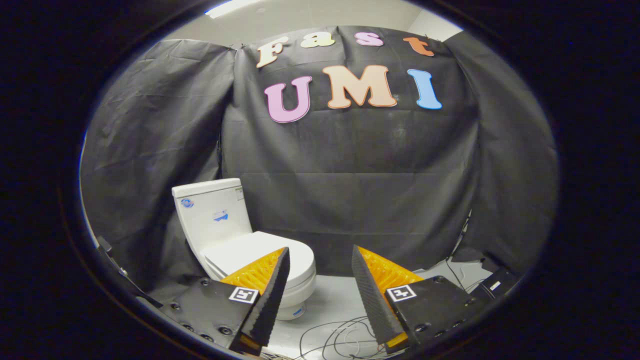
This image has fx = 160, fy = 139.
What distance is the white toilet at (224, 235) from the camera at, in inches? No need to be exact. 24 inches
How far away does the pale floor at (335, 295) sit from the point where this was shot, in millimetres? 626 millimetres
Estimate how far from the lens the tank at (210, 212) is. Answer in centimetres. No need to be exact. 55 centimetres
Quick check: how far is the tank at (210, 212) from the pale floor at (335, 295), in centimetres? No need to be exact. 72 centimetres
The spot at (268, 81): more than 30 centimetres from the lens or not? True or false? True
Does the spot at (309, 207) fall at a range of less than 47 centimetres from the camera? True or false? False
